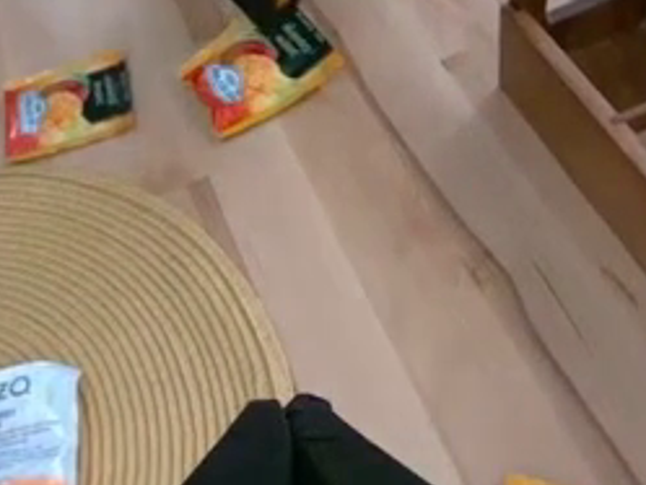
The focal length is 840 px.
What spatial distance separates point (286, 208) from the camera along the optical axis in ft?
1.33

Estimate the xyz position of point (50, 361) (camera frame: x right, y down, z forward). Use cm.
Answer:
(-12.5, 5.5, 37.4)

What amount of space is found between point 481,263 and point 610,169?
0.06 meters

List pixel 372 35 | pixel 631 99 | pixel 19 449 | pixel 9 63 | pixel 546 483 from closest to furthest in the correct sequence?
pixel 546 483 < pixel 19 449 < pixel 631 99 < pixel 372 35 < pixel 9 63

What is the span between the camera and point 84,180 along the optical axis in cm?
43.7

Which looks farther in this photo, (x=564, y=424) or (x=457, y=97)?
(x=457, y=97)

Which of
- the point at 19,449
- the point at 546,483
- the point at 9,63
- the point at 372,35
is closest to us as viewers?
the point at 546,483

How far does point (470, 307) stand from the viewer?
1.187 feet

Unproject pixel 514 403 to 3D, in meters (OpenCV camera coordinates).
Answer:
(0.073, 0.063, 0.334)

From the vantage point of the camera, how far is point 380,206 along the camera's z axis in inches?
15.71

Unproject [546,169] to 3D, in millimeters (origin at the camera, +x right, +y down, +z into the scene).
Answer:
(98, -32, 396)

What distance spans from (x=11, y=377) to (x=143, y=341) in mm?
63

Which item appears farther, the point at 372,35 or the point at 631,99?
the point at 372,35

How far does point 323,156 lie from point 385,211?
47 millimetres

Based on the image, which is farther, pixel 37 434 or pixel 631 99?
pixel 631 99

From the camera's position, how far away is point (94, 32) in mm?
508

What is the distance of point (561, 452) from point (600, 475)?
0.050 feet

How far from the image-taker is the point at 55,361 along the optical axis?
0.37 meters

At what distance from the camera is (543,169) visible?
0.40 meters

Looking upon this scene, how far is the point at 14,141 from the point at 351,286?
0.22 metres

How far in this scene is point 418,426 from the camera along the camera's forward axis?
1.095 ft

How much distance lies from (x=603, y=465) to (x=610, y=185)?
0.11 metres

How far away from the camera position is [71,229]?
1.373 ft
